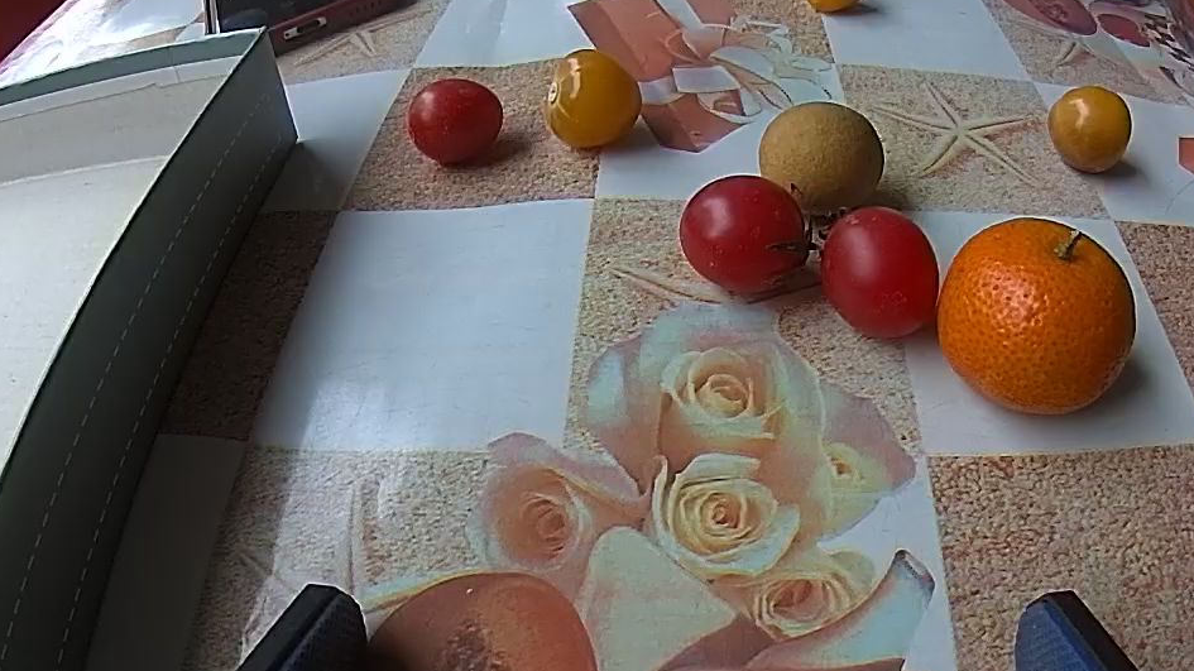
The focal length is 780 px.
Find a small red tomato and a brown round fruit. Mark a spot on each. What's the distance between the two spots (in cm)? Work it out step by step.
Small red tomato: pixel (880, 268), depth: about 14.2 cm
Brown round fruit: pixel (816, 148), depth: about 16.1 cm
Difference across the image: about 3.0 cm
Depth difference = 16.1 - 14.2 = 1.9 cm
Straight-line distance = sqrt(difference across the image^2 + depth difference^2) = sqrt(3.0^2 + 1.9^2) = 3.6 cm
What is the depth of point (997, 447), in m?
0.138
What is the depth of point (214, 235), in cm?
15.6
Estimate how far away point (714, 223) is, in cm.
14.7
